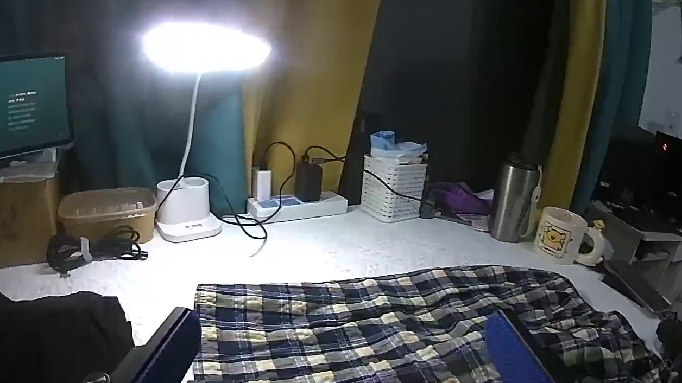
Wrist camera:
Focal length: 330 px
Question: Would the white basket at (405, 178) be narrow enough for fingers opened to 300 mm?
a: Yes
b: No
Answer: a

Question: Look at the white basket at (405, 178). Is the white desk lamp at (179, 46) farther from the camera than that, or closer?
a: closer
b: farther
Answer: a

Question: To place the white basket at (405, 178) at the white desk lamp at (179, 46), which direction across the image would it travel, left or right?
a: right
b: left
Answer: b

